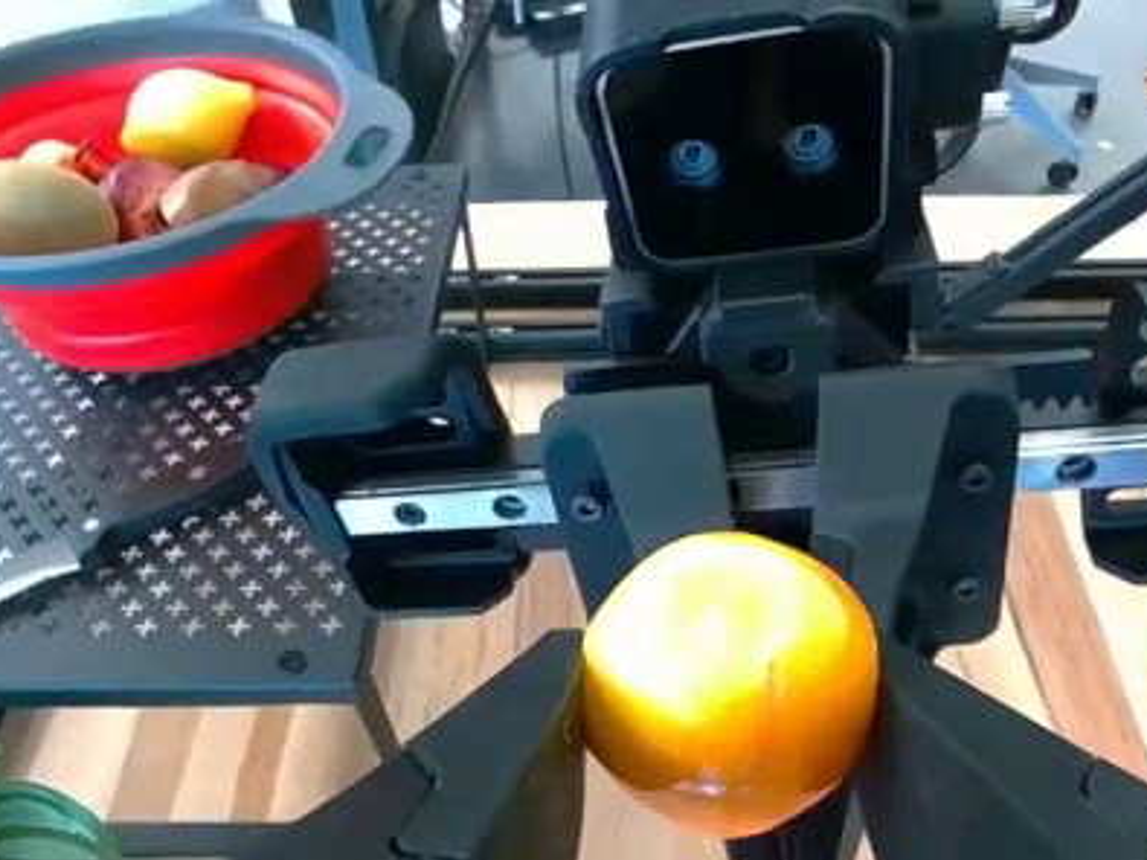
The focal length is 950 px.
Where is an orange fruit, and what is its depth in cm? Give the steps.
Position in the image: (733, 640)
Edges: (626, 786), (835, 577)
Size in pixels = √((835 - 626)² + (786 - 577)²) = 296 px
Real size ≈ 2.9 cm
Depth = focal length × real size / size in pixels = 950 × 2.9 / 296 = 9.3 cm
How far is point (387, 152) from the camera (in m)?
0.367
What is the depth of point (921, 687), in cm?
9.1
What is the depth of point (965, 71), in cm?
14.6
